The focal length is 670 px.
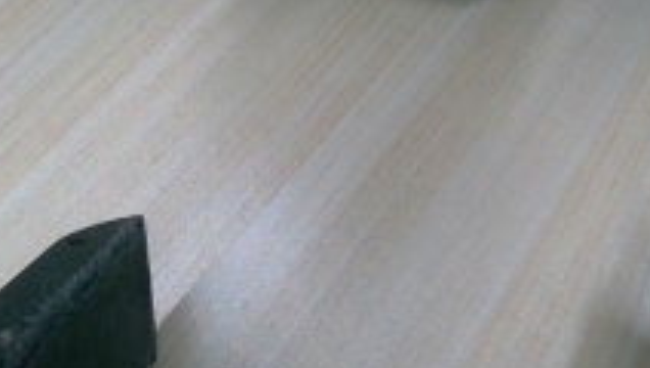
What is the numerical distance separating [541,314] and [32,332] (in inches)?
2.97

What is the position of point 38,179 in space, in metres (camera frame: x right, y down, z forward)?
(-0.051, -0.001, 0.121)

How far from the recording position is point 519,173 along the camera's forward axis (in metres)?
0.118

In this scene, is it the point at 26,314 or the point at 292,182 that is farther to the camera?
the point at 292,182

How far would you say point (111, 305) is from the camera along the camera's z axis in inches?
3.04

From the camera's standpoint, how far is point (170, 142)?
0.407 ft

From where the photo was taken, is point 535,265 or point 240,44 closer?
point 535,265

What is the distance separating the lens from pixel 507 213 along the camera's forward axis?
114mm

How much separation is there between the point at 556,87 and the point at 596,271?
1.51 inches

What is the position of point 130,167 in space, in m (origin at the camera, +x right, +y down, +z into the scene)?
(-0.035, -0.003, 0.121)

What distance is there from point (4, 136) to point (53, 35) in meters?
0.025

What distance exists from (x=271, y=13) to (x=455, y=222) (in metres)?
0.059

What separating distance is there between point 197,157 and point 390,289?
43mm

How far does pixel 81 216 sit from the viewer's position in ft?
0.383

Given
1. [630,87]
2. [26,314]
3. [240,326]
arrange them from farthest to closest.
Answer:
[630,87]
[240,326]
[26,314]

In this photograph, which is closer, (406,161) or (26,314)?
(26,314)

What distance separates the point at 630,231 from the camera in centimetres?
11.1

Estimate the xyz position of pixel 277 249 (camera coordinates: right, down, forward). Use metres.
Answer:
(-0.008, 0.011, 0.112)

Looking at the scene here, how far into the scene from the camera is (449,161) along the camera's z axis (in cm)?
12.0

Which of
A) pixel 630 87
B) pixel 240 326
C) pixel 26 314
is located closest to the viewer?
pixel 26 314

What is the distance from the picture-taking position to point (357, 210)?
0.115 metres

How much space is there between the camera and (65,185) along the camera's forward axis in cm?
12.0

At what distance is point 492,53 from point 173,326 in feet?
0.261
